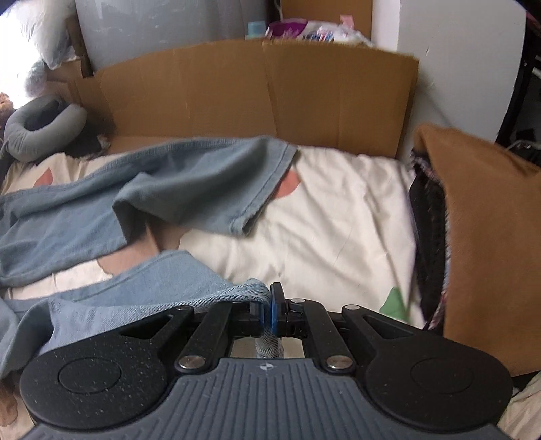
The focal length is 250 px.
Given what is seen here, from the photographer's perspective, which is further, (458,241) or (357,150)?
(357,150)

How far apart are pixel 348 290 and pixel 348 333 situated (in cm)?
19.7

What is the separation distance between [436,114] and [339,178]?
8.14 inches

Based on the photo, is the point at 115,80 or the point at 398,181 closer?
the point at 398,181

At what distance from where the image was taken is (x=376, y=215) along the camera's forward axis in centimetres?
31.3

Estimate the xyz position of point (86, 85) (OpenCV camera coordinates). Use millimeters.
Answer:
(-496, -396, 477)

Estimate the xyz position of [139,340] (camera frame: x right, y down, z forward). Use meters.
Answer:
(-0.036, 0.031, 0.060)

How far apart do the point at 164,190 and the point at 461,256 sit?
0.330 m

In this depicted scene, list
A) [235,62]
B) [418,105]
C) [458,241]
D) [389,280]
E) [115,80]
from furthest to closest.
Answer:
[115,80], [235,62], [418,105], [389,280], [458,241]

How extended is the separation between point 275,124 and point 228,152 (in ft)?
0.350

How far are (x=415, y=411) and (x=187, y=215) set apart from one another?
1.135 feet

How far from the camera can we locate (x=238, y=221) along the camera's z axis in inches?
12.62

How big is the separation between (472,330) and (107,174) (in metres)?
0.545

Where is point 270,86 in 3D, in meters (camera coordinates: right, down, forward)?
(0.007, -0.237, 0.374)

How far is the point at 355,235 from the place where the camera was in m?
0.306

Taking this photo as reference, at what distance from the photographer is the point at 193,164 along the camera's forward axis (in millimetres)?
419

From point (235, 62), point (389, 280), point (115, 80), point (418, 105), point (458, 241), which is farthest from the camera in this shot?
point (115, 80)

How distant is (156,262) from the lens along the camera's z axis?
0.256m

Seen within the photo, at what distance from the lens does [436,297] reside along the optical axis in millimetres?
191

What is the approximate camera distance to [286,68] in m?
0.334

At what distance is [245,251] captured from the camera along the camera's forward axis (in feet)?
1.018

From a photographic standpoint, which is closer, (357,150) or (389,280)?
(389,280)

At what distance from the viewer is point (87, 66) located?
17.72 inches
